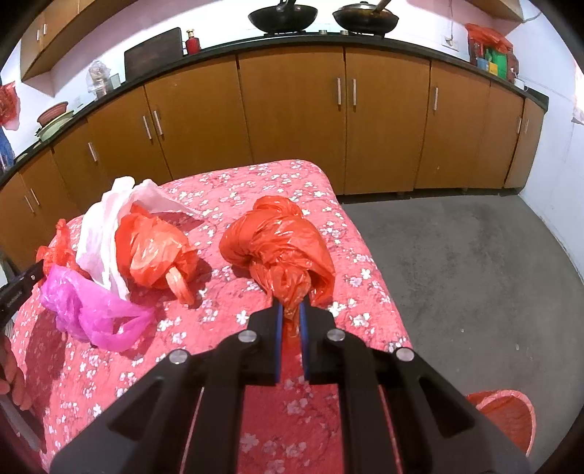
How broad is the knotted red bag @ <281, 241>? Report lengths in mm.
Probably around 49 mm.
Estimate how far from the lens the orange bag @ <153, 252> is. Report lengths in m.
Close to 0.136 m.
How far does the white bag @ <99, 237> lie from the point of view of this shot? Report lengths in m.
I'd say 0.127 m.
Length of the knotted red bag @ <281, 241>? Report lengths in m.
Approximately 0.077 m.
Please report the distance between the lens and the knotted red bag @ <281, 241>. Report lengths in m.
Depth: 0.128 m.
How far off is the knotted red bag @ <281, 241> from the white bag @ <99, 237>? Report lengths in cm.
14.4 cm or so.
